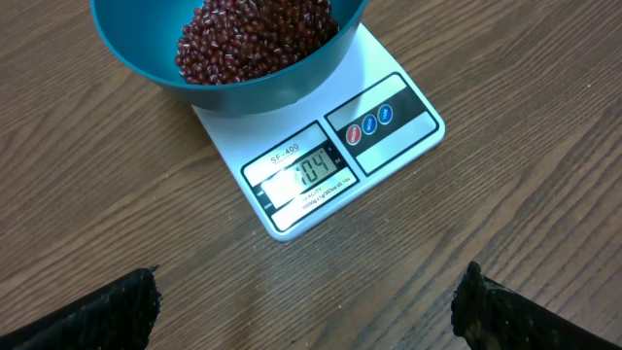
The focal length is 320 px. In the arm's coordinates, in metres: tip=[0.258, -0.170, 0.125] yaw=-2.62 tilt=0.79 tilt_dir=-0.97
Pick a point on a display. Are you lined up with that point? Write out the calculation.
Display: pixel (309, 170)
Where the gripper would land if lowered vertically: (326, 286)
Error right in the picture ≈ -0.011 m
Error up in the picture ≈ 0.079 m
Picture right, in the arm's axes = (cos(yaw), sin(yaw)) = (cos(-2.62), sin(-2.62)) = (-0.867, -0.498)
Picture up, in the arm's axes = (-sin(yaw), cos(yaw)) = (0.498, -0.867)
Move = error right × picture right + error up × picture up = -0.011 × (-0.867, -0.498) + 0.079 × (0.498, -0.867) = (0.049, -0.063) m
Goal = tip + move = (0.258, -0.170) + (0.049, -0.063) = (0.307, -0.233) m
Distance to move = √(0.049² + (-0.063)²) = 0.080 m
Lined up (within 0.02 m)? 0.080 ≥ 0.02, so no
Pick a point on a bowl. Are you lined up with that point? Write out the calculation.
Bowl: pixel (139, 24)
Where the gripper would land if lowered vertically: (326, 286)
Error right in the picture ≈ -0.121 m
Error up in the picture ≈ 0.164 m
Picture right, in the arm's axes = (cos(yaw), sin(yaw)) = (cos(-2.62), sin(-2.62)) = (-0.867, -0.498)
Picture up, in the arm's axes = (-sin(yaw), cos(yaw)) = (0.498, -0.867)
Move = error right × picture right + error up × picture up = -0.121 × (-0.867, -0.498) + 0.164 × (0.498, -0.867) = (0.187, -0.082) m
Goal = tip + move = (0.258, -0.170) + (0.187, -0.082) = (0.445, -0.252) m
Distance to move = √(0.187² + (-0.082)²) = 0.204 m
Lined up (within 0.02 m)? 0.204 ≥ 0.02, so no
